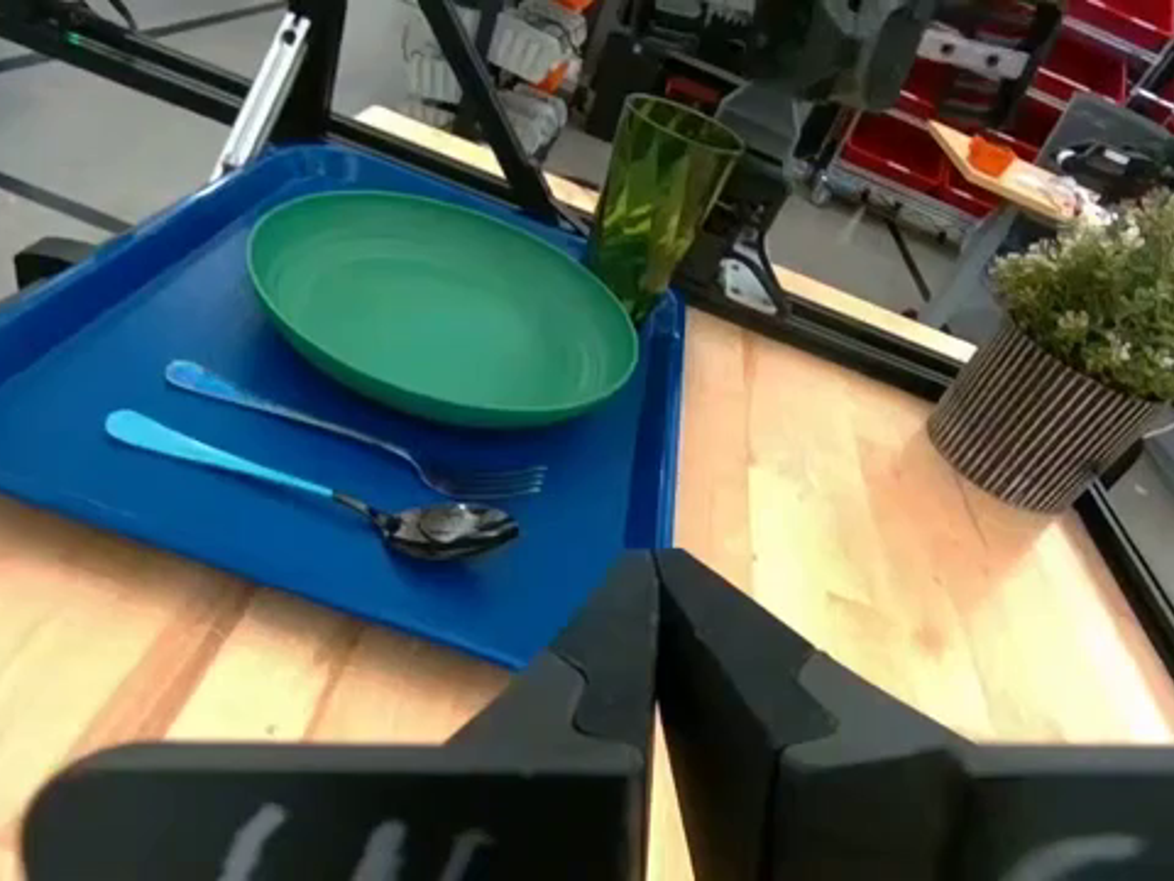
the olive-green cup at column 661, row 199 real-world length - 5 inches
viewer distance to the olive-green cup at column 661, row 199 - 21 inches
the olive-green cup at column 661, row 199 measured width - 3 inches
